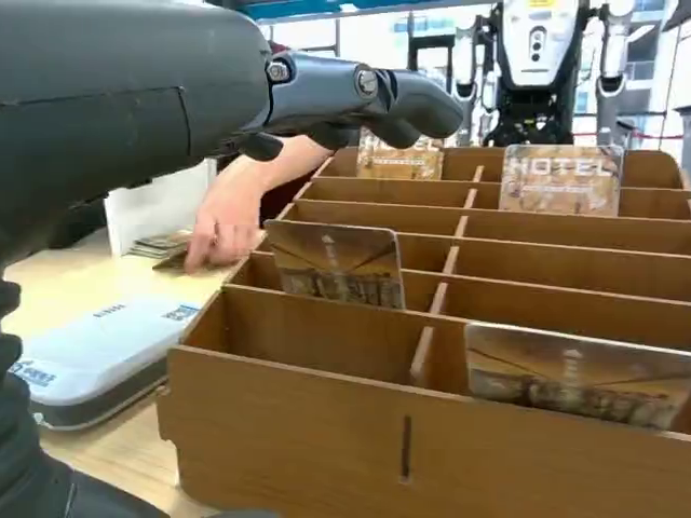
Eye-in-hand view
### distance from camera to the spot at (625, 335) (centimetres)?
17.4 centimetres

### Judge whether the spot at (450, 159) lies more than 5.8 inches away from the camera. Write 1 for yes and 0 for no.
1

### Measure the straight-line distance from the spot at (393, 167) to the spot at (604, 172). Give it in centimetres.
11.1 centimetres

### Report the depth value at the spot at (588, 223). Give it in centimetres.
21.3 centimetres

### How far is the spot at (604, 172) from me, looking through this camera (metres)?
0.226 metres

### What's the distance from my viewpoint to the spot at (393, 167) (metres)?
0.282 metres

